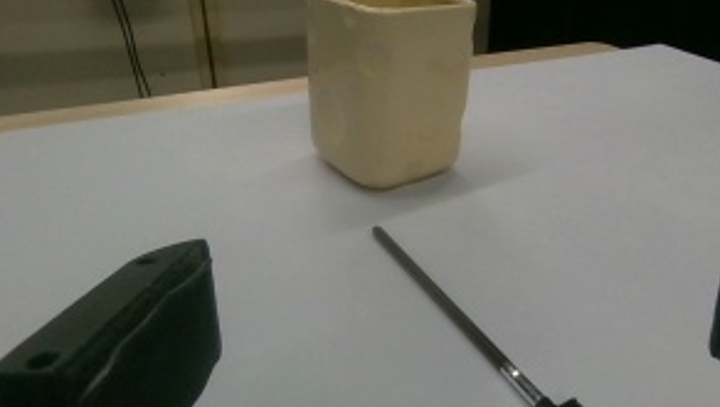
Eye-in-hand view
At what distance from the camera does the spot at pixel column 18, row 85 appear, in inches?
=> 51.1 in
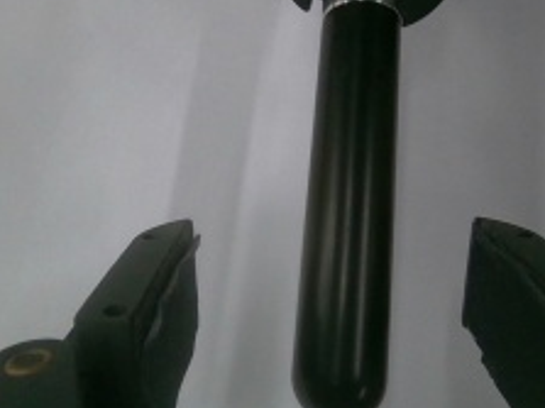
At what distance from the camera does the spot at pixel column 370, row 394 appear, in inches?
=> 3.4 in
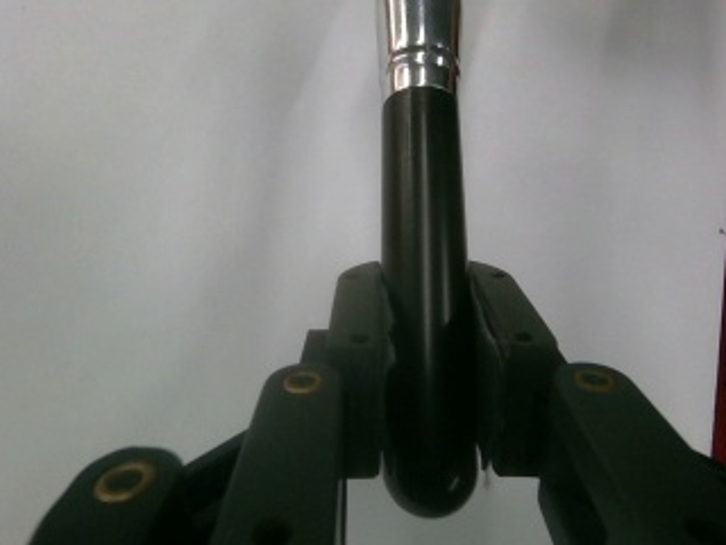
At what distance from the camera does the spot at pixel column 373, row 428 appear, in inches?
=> 2.8 in
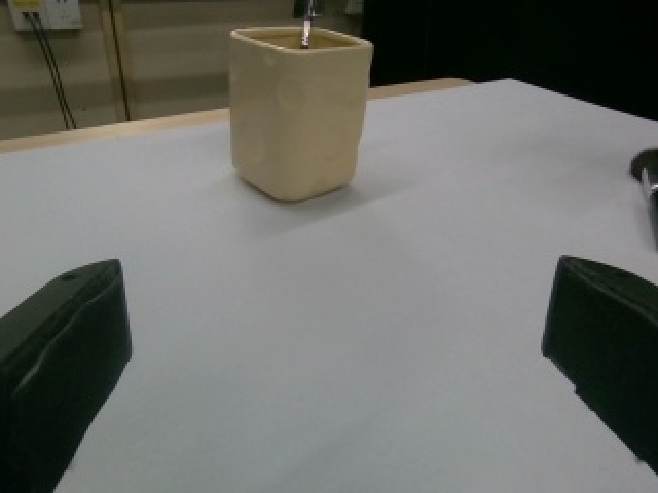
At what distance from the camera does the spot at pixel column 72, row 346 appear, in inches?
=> 2.7 in
